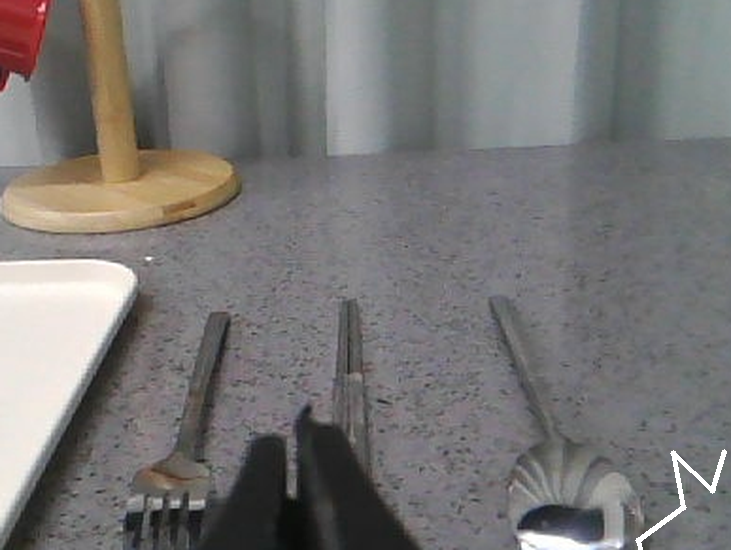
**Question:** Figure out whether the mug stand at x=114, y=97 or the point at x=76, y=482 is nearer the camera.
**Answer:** Should be the point at x=76, y=482.

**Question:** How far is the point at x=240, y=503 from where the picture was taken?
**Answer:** Estimated at 3.7 in.

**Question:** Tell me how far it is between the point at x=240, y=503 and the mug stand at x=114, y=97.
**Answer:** My estimate is 19.8 in.

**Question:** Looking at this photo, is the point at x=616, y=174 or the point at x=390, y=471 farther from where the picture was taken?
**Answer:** The point at x=616, y=174 is further away.

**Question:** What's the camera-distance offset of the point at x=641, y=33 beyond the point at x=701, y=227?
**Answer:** I'd say 6.2 in.

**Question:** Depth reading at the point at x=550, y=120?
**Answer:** The depth is 26.6 in.

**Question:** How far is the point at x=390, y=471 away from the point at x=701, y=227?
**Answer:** My estimate is 11.0 in.

